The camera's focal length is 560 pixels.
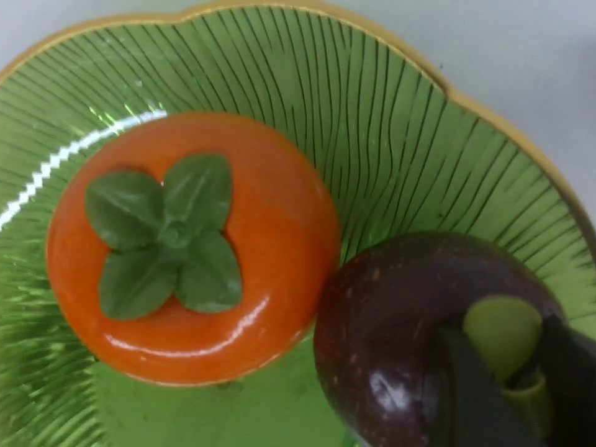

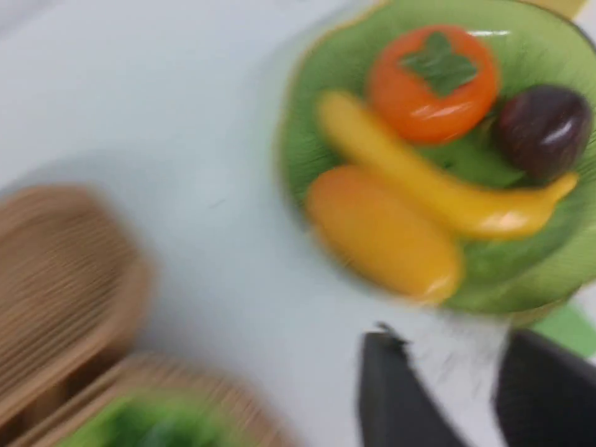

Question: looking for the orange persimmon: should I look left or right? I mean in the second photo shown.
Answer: Right.

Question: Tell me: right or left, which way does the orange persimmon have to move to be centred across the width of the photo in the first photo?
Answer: Right.

